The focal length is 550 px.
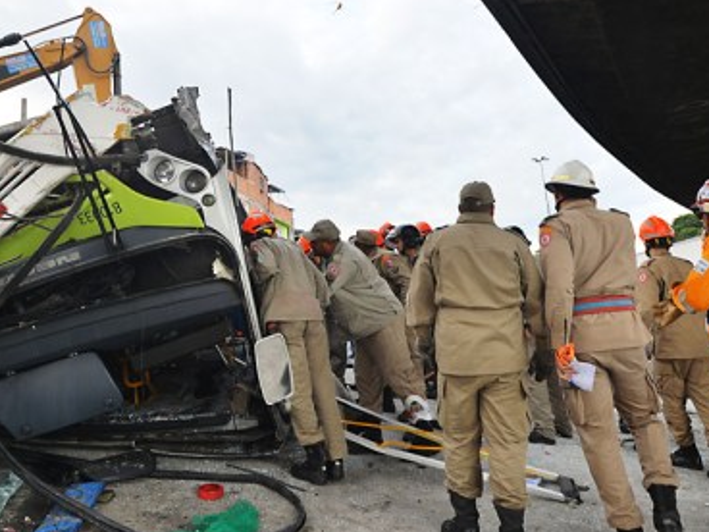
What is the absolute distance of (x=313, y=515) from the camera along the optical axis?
2.87m

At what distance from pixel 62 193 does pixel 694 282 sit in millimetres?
3569

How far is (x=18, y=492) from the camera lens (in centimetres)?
288

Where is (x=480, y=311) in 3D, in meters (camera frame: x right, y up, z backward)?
(0.63, -0.22, -2.76)

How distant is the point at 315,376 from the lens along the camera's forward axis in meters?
3.64

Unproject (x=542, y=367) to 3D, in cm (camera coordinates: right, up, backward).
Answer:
(101, -54, -298)

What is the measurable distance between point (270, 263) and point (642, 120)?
744cm

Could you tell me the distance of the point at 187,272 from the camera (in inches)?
132

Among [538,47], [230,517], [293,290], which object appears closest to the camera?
[230,517]

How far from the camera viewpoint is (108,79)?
5873mm

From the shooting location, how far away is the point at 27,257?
10.1ft

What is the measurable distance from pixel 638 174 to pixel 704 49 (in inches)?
158

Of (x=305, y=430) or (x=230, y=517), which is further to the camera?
(x=305, y=430)

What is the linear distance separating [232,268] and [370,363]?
6.74ft

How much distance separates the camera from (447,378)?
2771mm

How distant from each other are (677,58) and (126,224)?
24.0ft

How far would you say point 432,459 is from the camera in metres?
3.61

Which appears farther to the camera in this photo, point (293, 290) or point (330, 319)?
point (330, 319)

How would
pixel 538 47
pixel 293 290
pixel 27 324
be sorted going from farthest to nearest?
1. pixel 538 47
2. pixel 293 290
3. pixel 27 324

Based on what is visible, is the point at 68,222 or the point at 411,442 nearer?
the point at 68,222

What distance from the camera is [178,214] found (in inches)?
128

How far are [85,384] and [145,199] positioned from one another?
3.50 ft

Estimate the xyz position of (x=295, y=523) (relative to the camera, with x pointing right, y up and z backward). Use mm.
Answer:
(-272, -1194, -2627)
